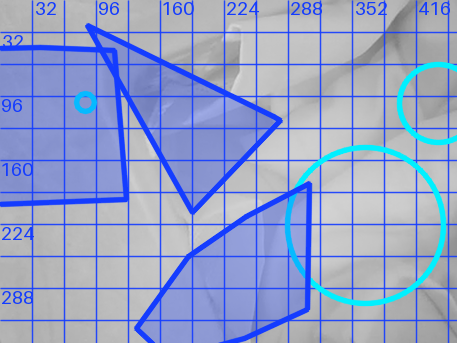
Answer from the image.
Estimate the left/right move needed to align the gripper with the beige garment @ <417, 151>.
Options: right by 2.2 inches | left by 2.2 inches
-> right by 2.2 inches
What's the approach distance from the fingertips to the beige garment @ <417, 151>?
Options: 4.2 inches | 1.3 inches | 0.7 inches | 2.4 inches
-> 2.4 inches
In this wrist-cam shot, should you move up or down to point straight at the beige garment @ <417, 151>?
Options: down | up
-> up
